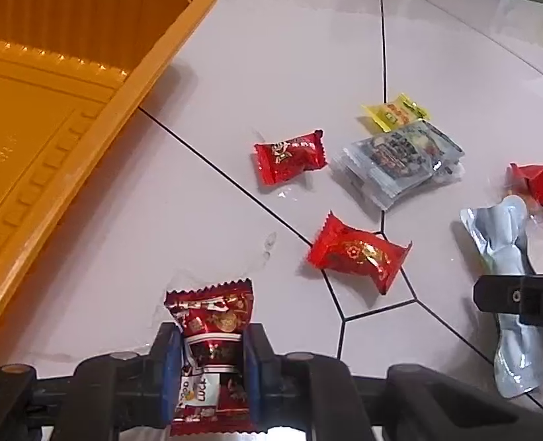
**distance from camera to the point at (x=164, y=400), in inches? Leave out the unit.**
3.8

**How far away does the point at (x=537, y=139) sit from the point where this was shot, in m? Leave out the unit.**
0.377

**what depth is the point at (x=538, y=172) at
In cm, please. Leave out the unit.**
30.0

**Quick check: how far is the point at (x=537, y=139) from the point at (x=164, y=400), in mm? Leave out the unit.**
391

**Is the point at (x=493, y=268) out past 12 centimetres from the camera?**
Yes

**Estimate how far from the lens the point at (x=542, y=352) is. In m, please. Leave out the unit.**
0.217

